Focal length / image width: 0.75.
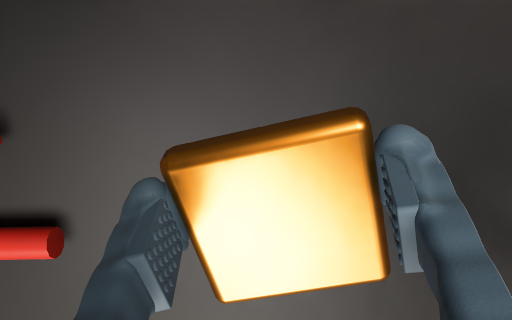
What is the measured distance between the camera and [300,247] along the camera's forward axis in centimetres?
13.8

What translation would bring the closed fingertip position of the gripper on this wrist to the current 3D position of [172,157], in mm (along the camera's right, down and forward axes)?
(-34, -11, -10)

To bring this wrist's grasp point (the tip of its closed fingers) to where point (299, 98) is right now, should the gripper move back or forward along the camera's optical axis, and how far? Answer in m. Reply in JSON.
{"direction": "forward", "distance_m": 0.127}

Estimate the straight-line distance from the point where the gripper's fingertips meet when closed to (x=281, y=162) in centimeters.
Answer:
1.7

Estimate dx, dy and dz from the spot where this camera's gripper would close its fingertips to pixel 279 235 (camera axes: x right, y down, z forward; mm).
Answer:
(2, 16, 0)

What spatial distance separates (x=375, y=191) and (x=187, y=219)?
2.52 inches

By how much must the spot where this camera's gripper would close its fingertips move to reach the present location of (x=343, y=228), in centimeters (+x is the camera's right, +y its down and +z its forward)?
(2.3, 1.3, -0.3)

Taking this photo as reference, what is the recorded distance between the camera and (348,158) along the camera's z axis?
120 mm

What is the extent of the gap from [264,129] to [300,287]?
6.4cm

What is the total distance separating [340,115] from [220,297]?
0.086m

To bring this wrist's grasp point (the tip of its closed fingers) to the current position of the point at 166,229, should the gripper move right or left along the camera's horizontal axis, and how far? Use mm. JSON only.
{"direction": "left", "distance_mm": 35}

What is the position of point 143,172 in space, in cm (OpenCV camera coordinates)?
(-8.6, 1.0, 29.5)

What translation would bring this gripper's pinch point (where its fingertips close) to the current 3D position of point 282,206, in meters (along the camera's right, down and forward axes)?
(0.002, 0.005, -0.006)

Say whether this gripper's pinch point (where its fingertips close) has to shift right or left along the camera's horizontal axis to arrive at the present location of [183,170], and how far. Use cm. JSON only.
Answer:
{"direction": "left", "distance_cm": 3.0}

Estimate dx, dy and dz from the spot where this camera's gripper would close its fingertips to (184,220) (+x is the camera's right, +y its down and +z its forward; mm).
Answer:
(-32, 10, 0)

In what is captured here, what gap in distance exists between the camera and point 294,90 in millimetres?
259

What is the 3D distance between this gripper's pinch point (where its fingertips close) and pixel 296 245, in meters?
0.021

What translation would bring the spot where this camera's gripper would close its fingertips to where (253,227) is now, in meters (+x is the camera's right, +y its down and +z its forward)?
(-0.007, 0.013, -0.001)

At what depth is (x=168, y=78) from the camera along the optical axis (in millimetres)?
259

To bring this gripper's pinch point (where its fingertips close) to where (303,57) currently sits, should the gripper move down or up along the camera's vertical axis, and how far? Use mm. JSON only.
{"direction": "up", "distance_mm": 76}
